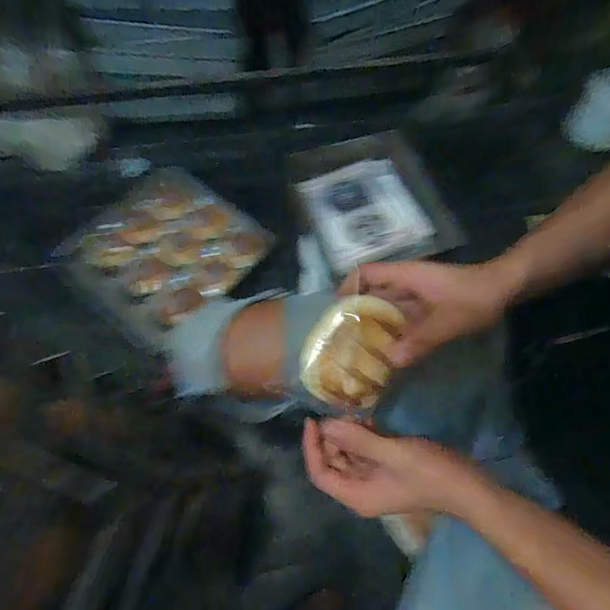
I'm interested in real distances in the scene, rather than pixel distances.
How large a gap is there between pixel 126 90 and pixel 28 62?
29.6cm

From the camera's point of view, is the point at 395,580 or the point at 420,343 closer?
the point at 420,343

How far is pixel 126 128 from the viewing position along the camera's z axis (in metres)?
1.299

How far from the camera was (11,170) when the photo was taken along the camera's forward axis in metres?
1.334

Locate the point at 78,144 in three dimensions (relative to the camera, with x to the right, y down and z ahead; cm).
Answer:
(-72.8, -51.5, 126.1)

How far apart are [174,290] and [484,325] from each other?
33.37 inches

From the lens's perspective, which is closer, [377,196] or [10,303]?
[377,196]

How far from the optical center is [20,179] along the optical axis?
137.3 cm

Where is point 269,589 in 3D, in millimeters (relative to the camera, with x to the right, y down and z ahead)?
(-69, 550, 759)

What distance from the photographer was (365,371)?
32.6 cm

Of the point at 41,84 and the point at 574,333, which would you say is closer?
the point at 574,333

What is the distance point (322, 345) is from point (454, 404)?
0.750 ft

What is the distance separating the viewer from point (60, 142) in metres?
1.251

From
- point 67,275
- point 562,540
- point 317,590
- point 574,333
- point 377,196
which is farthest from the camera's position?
point 67,275

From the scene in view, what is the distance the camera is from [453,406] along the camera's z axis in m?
0.455

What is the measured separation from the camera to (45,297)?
1118 millimetres

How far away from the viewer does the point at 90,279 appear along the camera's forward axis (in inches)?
43.80

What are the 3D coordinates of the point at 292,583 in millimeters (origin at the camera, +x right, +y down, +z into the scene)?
(-24, 550, 774)

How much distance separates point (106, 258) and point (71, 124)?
1.640ft

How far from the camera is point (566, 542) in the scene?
1.000ft

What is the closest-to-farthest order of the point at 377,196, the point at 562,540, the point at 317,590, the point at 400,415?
the point at 562,540, the point at 400,415, the point at 377,196, the point at 317,590

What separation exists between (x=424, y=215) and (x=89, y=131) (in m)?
1.128

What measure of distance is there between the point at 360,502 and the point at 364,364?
0.111 metres
